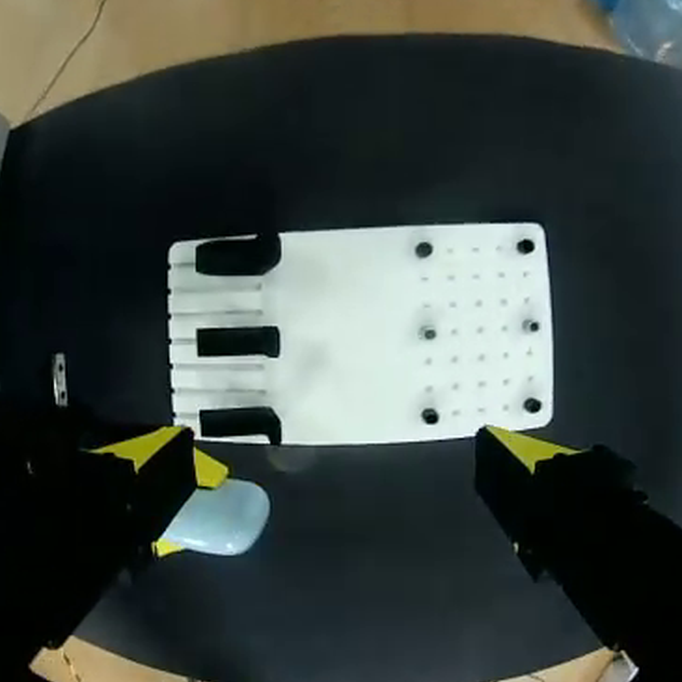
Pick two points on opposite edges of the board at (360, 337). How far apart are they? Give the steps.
True size ≈ 15.7 cm
Edges: (355, 230), (365, 442)
Size in pixels = √((365 − 355)² + (442 − 230)²) = 212 px
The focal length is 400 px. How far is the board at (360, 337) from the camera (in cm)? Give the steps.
Distance = focal length × true size ÷ size in pixels = 400 × 15.7 ÷ 212 = 29.6 cm
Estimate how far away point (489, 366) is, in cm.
27.5
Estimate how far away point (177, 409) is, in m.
0.284
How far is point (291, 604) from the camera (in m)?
0.272
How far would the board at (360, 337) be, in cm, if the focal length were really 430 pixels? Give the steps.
Distance = focal length × true size ÷ size in pixels = 430 × 15.7 ÷ 212 = 31.8 cm
